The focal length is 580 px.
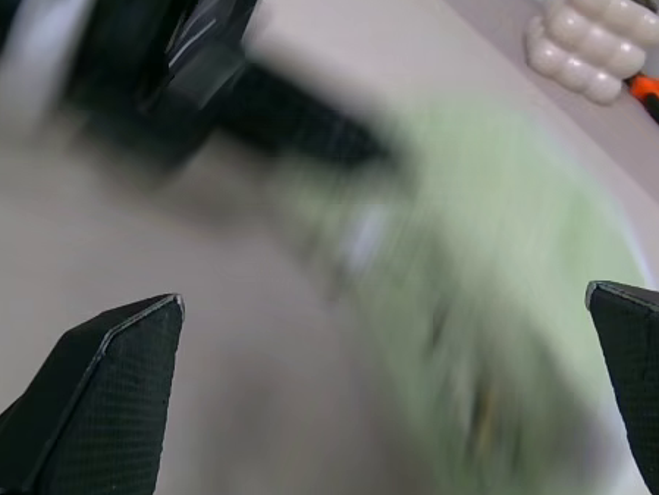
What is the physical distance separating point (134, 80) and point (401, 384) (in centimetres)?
11.3

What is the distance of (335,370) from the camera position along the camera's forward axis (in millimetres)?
175

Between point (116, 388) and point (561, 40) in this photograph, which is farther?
point (561, 40)

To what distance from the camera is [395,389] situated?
0.17m

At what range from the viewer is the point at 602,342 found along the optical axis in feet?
0.33

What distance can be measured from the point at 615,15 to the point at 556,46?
0.05m

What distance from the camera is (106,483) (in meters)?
0.07

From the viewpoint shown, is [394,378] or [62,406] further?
[394,378]

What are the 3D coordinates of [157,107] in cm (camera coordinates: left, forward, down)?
(4.2, 14.2, -3.4)

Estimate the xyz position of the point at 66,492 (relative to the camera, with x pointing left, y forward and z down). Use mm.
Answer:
(28, 60, 26)

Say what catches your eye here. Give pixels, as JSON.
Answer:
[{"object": "towel", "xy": [502, 290]}]

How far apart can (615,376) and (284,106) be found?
0.353 feet

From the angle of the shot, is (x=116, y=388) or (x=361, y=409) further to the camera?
(x=361, y=409)

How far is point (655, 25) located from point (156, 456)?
1.629ft

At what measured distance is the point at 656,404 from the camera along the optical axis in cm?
8.2

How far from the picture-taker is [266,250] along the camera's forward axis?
20.0 centimetres

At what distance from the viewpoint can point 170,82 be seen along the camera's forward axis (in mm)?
140

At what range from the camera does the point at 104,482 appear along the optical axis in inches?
2.68
